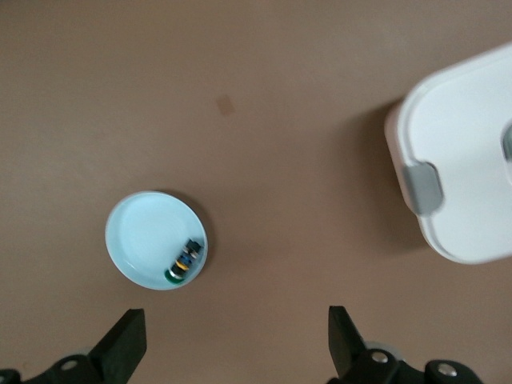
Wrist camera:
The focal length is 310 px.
<question>Please tell me the depth of the light blue plate at (150,224) as seen from the camera. [millimetres] Number only.</question>
<answer>561</answer>
<question>Left or right of the gripper: the light blue plate at (150,224)?</question>
<answer>left</answer>
